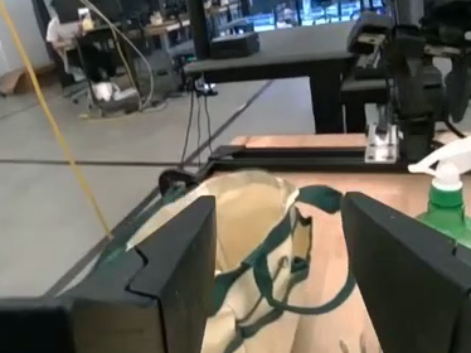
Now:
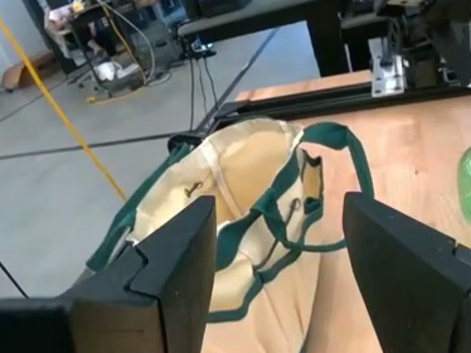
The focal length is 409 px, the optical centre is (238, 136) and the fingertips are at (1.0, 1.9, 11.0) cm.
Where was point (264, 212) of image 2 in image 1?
[254, 266]
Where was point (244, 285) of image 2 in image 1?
[226, 338]
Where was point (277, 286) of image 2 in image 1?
[256, 343]
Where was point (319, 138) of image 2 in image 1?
[313, 200]
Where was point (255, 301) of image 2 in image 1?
out of view
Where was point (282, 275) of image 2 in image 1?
[263, 332]
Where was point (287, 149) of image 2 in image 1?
[281, 205]
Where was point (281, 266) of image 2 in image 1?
[263, 323]
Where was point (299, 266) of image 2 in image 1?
[279, 325]
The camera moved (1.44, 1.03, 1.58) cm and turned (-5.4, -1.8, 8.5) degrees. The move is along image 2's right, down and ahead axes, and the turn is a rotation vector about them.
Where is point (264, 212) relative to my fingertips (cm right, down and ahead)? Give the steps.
Match in image 1: (254, 266)
Lens distortion: small
Without the rotation = (254, 266) rotated by (5.4, 1.8, -8.5) degrees = (282, 220)
Shift in x = 282 - 264 = 18 px
Pixels from centre = 282 - 238 = 44 px
Depth = (focal length × move right - pixels from centre × move ahead) / shift = (409 × 1.44 - 44 × 1.58) / 18 = (588.96 - 69.52) / 18 = 519.44 / 18 = 28.9 cm
Right of the camera = (x - centre x) × depth / focal length = (264 - 238) × 28.9 / 409 = 1.8 cm
Down from the camera = (y - centre y) × depth / focal length = (212 - 136) × 28.9 / 409 = 5.4 cm
From the fingertips = (right, down, depth) - fingertips = (1.8, 5.4, 28.9) - (1.0, 1.9, 11.0) = (0.8, 3.5, 17.9) cm
Between the fingers? no
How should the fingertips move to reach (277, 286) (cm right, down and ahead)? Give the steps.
Match in image 1: (256, 343)
Lens distortion: small
Without the rotation = (256, 343) rotated by (5.4, 1.8, -8.5) degrees = (294, 292)
Shift in x = 294 - 277 = 17 px
Pixels from centre = 294 - 238 = 56 px
Depth = (focal length × move right - pixels from centre × move ahead) / shift = (409 × 1.44 - 56 × 1.58) / 17 = (588.96 - 88.48) / 17 = 500.48 / 17 = 29.4 cm
Right of the camera = (x - centre x) × depth / focal length = (277 - 238) × 29.4 / 409 = 2.8 cm
Down from the camera = (y - centre y) × depth / focal length = (286 - 136) × 29.4 / 409 = 10.8 cm
From the fingertips = (right, down, depth) - fingertips = (2.8, 10.8, 29.4) - (1.0, 1.9, 11.0) = (1.8, 8.9, 18.4) cm
Between the fingers? no
